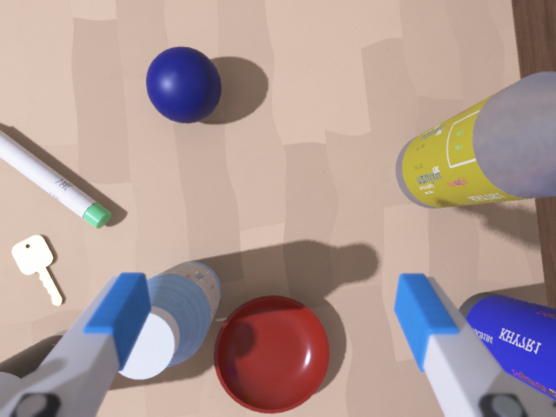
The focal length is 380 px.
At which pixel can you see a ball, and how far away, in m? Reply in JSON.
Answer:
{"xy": [183, 84], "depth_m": 0.267}

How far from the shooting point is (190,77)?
0.877 ft

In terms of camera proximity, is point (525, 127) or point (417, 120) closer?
point (525, 127)

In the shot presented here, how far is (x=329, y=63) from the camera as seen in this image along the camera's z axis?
1.090 feet

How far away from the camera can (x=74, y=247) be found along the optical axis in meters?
0.31

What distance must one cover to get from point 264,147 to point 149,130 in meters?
0.10

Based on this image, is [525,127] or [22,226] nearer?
[525,127]

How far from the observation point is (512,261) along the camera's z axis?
33.5 cm

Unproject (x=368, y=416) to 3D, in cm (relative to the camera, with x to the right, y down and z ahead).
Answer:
(7.7, 17.5, 31.9)

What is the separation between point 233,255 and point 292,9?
0.722ft

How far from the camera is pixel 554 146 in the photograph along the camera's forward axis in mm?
176

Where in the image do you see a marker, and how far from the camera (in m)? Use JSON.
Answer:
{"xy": [53, 182], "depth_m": 0.295}

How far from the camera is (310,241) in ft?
1.06

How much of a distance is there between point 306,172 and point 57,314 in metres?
0.23

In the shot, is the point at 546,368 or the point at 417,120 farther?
the point at 417,120

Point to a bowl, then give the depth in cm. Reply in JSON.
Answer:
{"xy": [271, 354], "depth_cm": 31.2}

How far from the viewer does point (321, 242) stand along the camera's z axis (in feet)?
1.06

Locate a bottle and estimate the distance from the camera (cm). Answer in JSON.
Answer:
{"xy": [175, 318], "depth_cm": 19.1}

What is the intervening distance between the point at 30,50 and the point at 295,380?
1.145ft

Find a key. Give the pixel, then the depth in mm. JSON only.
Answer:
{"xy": [37, 262], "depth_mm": 304}

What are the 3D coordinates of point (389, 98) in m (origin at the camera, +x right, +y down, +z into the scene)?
(0.099, -0.097, 0.334)

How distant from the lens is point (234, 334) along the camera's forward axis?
30.8 centimetres
